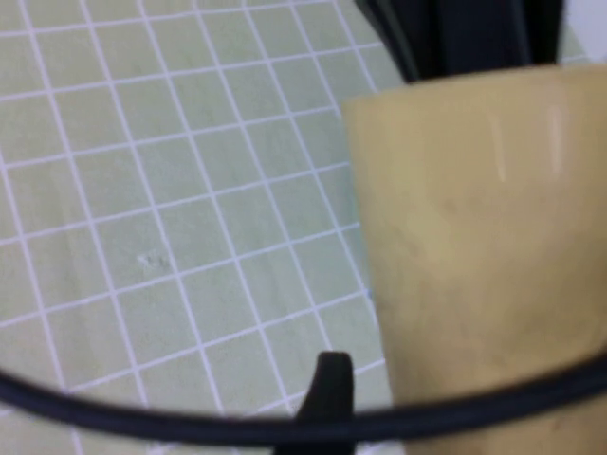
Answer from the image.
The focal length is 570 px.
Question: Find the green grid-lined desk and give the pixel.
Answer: (x=172, y=208)

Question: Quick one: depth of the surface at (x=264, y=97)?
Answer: 0.444 m

